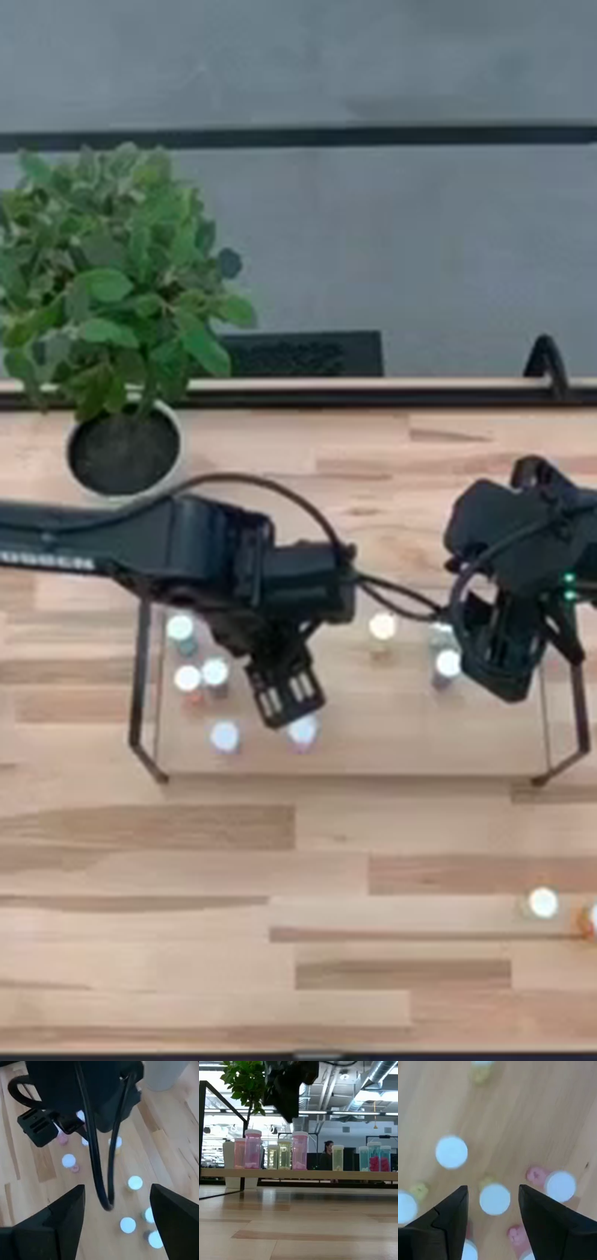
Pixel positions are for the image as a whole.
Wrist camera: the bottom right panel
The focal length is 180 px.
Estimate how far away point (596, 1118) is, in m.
0.26
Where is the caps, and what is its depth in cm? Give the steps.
Position in the image: (494, 1199)
Edges: (479, 1196), (510, 1196)
Size in the image = 510 − 479 = 31 px
Actual size ≈ 2.7 cm
Depth = focal length × actual size / size in the image = 180 × 2.7 / 31 = 15.7 cm
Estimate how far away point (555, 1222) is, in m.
0.07
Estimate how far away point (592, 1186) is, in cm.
26.8
